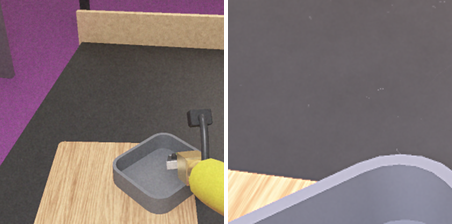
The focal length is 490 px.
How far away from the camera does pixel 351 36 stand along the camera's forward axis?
46.4 centimetres

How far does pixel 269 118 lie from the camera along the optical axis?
380mm

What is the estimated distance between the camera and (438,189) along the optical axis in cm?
24.3

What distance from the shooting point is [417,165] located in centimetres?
24.6

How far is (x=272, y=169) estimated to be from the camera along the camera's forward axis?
1.094 ft

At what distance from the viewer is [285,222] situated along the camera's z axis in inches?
9.51

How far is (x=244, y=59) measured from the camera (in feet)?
1.497
